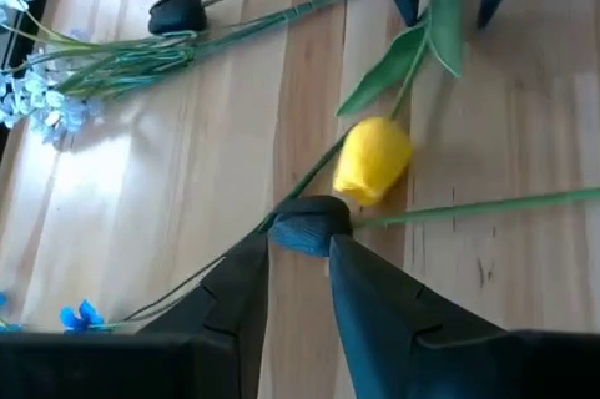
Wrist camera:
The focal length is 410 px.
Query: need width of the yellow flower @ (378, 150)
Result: 3.3cm
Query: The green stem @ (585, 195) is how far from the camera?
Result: 18.8cm
